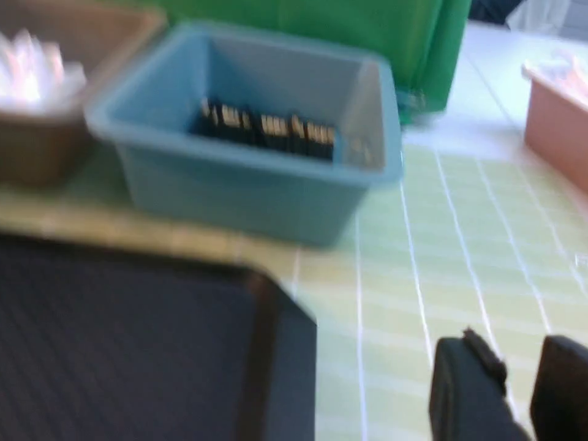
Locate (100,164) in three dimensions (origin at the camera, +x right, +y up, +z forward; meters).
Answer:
(-0.168, 0.049, 0.487)

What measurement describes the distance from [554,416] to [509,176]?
1.697 feet

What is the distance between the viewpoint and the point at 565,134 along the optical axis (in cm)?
59.2

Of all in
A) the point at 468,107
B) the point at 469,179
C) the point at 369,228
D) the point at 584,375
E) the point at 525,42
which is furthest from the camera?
the point at 525,42

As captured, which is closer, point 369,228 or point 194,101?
point 369,228

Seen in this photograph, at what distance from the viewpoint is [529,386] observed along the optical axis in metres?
0.345

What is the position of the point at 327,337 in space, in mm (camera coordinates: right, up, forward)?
(22, -75, 355)

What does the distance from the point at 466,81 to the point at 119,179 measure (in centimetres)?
53.8

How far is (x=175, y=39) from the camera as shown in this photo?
0.530 m

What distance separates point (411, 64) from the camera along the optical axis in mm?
618

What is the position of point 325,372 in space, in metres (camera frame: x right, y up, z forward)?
(0.019, -0.092, 0.332)

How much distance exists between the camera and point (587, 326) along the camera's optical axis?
0.400 metres

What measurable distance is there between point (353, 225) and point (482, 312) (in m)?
0.126

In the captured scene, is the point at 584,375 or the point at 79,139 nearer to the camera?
the point at 584,375

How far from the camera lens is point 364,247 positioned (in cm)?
44.1

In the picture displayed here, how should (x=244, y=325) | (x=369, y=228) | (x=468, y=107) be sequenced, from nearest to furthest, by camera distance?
1. (x=244, y=325)
2. (x=369, y=228)
3. (x=468, y=107)

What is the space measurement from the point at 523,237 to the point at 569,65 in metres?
0.248

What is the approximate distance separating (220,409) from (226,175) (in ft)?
0.531

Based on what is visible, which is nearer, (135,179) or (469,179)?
(135,179)

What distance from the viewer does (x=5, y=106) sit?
39.0 cm

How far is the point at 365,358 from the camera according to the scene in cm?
34.6

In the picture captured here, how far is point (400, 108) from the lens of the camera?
643 millimetres

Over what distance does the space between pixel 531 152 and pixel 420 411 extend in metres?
0.418
